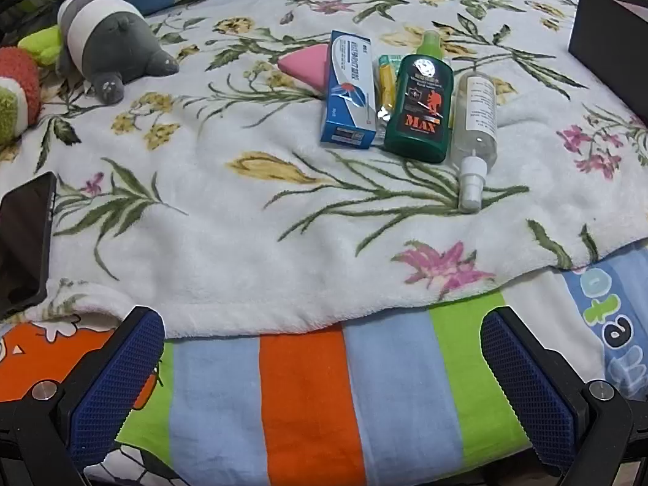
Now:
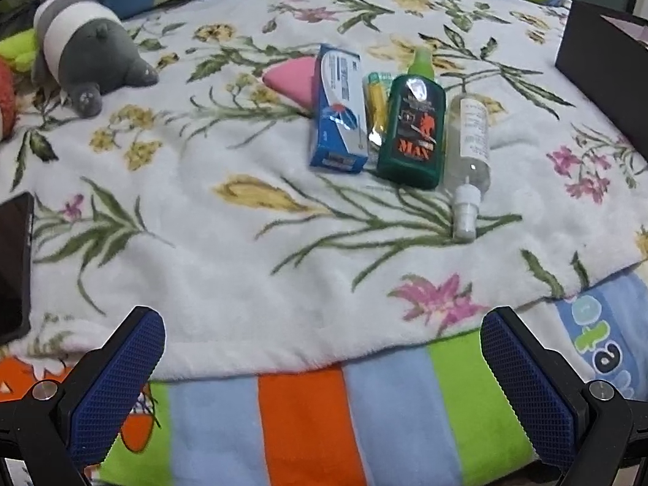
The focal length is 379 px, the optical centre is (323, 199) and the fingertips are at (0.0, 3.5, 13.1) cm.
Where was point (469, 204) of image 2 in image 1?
[474, 175]
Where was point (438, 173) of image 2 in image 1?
[444, 147]
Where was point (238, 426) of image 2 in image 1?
[238, 386]
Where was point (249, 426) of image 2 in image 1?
[248, 387]
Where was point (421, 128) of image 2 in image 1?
[428, 104]
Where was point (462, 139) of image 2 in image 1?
[468, 113]
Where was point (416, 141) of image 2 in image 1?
[423, 116]
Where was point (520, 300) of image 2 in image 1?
[525, 268]
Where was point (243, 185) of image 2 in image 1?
[255, 160]
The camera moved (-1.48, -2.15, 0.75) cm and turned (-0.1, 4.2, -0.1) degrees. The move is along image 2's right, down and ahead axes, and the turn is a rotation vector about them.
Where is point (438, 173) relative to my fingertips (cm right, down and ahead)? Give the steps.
Match in image 1: (444, 147)
Lens distortion: too large to triangulate
Depth by eye ~ 28.7 cm
Right of the camera ~ 8.9 cm
Down from the camera ~ -2.0 cm
From the fingertips = (right, down, depth) - fingertips = (8.9, -2.0, 28.7) - (0.0, 3.5, 13.1) = (8.9, -5.5, 15.6) cm
Between the fingers? no
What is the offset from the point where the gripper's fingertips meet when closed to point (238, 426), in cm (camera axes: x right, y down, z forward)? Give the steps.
Match in image 1: (238, 386)
Lens distortion: too large to triangulate
Depth by eye ~ 17.7 cm
Right of the camera ~ -4.7 cm
Down from the camera ~ 12.4 cm
From the fingertips = (right, down, depth) - fingertips = (-4.7, 12.4, 17.7) - (0.0, 3.5, 13.1) = (-4.7, 8.9, 4.6) cm
Between the fingers? no
